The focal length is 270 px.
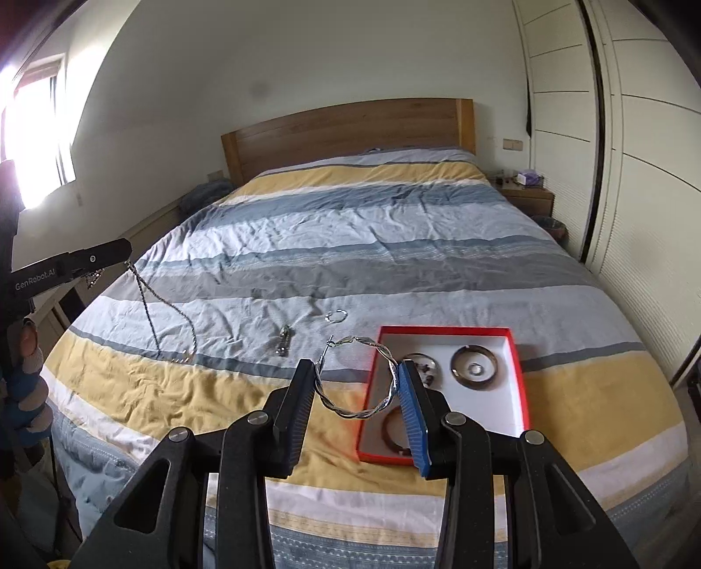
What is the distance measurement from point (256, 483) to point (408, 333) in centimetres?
37.7

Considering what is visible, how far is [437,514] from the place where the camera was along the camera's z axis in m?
0.210

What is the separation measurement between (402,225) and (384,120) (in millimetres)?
1209

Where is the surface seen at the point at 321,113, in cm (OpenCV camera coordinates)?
(-24.8, -128.5, 154.3)

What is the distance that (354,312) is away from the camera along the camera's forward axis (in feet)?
1.663

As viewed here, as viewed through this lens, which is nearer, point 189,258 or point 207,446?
point 207,446

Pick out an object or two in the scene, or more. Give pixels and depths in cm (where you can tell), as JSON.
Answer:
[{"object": "red box", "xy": [514, 365], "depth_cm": 32.5}, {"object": "twisted silver hoop", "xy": [351, 412]}, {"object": "wooden headboard", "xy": [351, 131], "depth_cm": 160.7}, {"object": "nightstand", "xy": [528, 193], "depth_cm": 140.2}, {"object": "window", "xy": [31, 131]}, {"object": "striped duvet", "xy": [373, 245], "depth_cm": 73.1}]

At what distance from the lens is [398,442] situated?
295 millimetres

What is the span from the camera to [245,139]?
5.508ft

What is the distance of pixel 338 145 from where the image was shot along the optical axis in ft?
5.479

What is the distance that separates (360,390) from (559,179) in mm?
1821

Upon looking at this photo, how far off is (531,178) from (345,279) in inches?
65.76

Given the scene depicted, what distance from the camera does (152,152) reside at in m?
1.369

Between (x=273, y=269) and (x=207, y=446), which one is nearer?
(x=207, y=446)

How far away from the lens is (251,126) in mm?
1616

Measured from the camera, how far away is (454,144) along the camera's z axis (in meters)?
1.565

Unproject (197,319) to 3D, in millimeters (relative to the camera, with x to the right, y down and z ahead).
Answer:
(-371, 49, 548)

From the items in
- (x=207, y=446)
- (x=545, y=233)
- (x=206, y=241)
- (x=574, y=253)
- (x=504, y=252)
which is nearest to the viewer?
(x=207, y=446)
